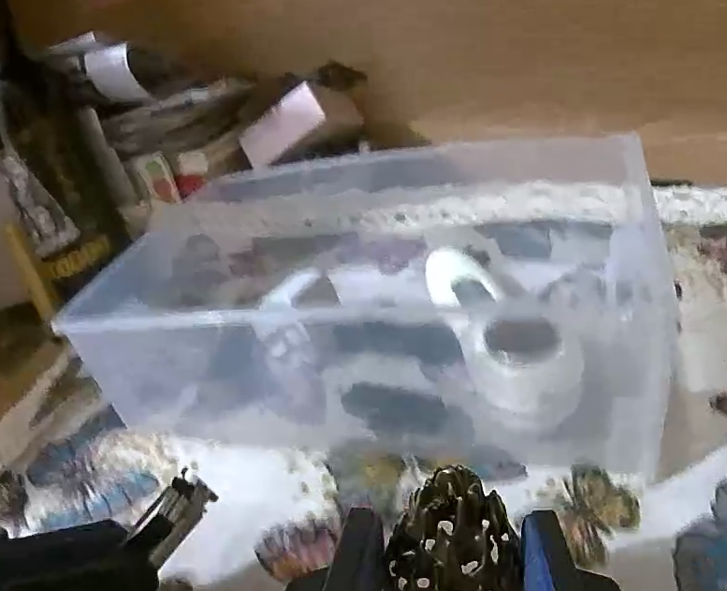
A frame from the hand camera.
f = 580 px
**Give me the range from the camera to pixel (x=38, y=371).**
391 mm

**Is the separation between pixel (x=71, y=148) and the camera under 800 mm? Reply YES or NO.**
YES

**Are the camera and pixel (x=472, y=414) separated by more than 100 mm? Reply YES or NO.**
YES

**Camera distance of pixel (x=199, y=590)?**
186 mm

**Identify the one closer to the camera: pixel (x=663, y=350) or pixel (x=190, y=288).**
pixel (x=663, y=350)

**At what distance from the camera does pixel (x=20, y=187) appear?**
359 mm

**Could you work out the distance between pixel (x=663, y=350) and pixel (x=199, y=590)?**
178 mm

